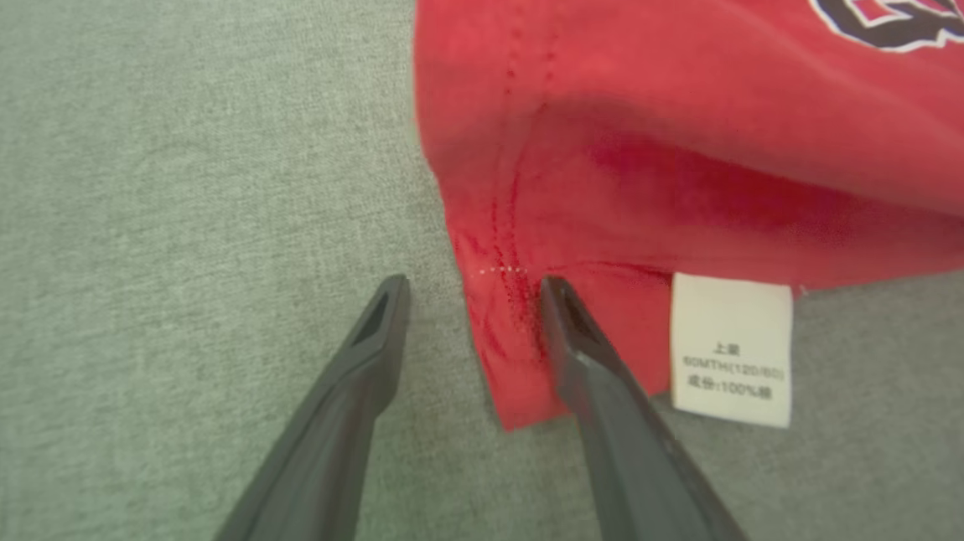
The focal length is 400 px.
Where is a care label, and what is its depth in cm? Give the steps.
Location: (730, 341)
Edges: (729, 419), (733, 280)
Span in pixels = √((733 - 729)² + (419 - 280)²) = 139 px
Real span ≈ 3.4 cm
Distance = focal length · real span / span in pixels = 400 · 3.4 / 139 = 9.8 cm
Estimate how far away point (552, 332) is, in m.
0.09
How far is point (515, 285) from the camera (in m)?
0.10
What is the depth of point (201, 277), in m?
0.10
